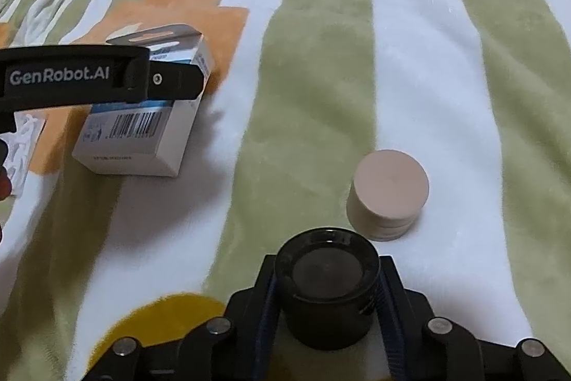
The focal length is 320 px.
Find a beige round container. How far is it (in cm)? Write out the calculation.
Position in the image: (389, 194)
Opposite edges: (351, 184), (423, 208)
Apparent size = sqrt((423 - 351)^2 + (208 - 184)^2) = 76 px
Actual size: about 3.1 cm
Depth = focal length * actual size / apparent size = 320 * 3.1 / 76 = 13.1 cm
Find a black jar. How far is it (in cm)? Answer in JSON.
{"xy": [326, 288], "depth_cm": 9.4}
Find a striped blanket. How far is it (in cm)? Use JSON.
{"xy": [429, 50], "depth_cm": 17.1}
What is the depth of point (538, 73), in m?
0.153
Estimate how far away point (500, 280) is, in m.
0.126
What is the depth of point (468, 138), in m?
0.155
